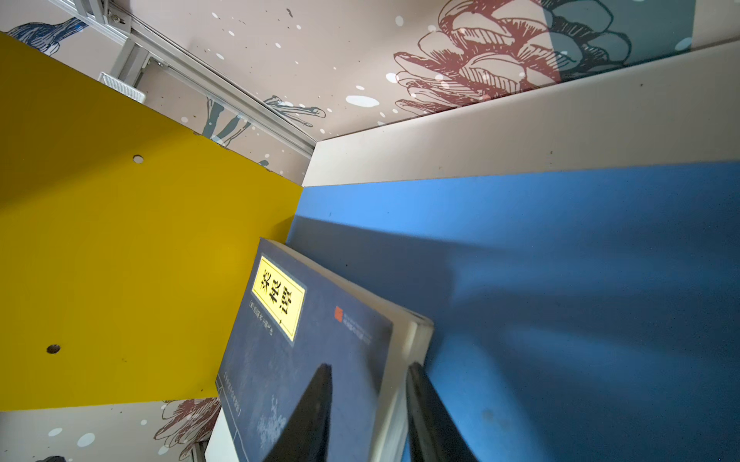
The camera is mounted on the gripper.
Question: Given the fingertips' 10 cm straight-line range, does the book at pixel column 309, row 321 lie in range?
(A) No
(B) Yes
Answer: B

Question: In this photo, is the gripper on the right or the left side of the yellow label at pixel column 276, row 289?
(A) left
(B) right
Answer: B

